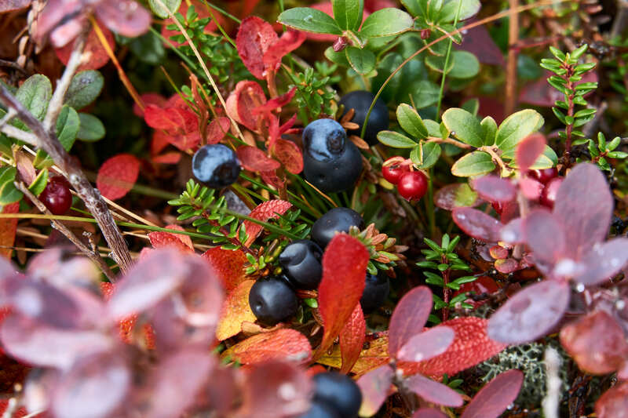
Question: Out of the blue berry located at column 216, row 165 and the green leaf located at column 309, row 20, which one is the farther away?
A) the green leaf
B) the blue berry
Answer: A

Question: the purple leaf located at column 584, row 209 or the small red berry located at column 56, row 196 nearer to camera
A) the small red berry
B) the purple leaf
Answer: B

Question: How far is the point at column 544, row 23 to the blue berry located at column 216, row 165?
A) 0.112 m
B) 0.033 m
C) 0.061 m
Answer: A

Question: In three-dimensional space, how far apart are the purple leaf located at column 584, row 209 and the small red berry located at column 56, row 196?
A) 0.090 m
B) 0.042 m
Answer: A

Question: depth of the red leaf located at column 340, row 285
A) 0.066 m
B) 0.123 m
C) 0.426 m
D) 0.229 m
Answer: B

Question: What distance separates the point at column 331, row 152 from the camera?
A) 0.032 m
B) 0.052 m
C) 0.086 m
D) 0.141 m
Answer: D

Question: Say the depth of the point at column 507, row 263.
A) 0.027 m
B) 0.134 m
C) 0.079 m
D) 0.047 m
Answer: B

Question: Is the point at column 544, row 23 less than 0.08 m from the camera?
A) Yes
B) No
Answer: B

